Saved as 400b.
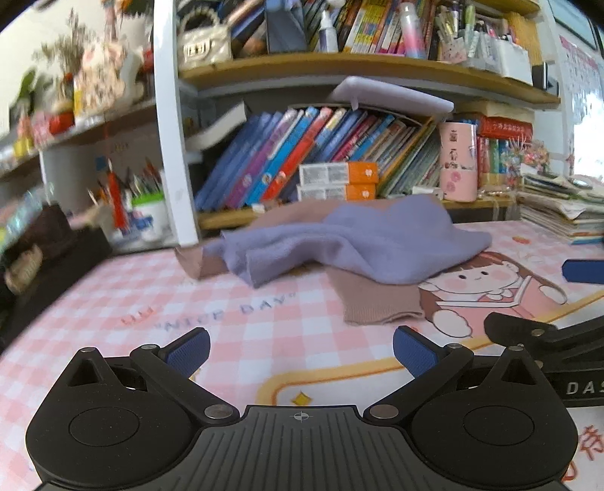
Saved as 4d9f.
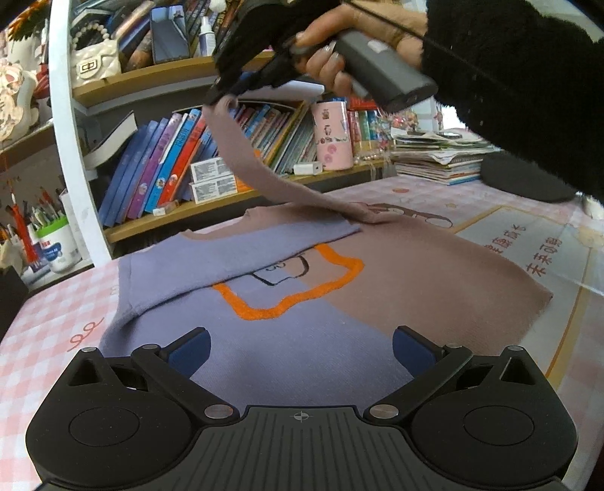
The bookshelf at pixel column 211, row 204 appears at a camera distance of 0.514 meters.
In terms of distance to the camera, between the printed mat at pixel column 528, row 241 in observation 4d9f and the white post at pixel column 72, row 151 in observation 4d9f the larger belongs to the white post.
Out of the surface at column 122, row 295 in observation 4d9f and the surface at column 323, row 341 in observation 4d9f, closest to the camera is the surface at column 323, row 341 in observation 4d9f.
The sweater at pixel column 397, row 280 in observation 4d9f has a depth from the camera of 0.243 meters.
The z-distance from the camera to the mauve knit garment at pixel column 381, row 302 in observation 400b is 0.259 meters.
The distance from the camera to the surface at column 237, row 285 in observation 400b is 0.335 meters.
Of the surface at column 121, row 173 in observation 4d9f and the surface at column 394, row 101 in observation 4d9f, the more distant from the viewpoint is the surface at column 121, row 173 in observation 4d9f.
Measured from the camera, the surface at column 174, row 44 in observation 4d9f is 0.380 meters away.
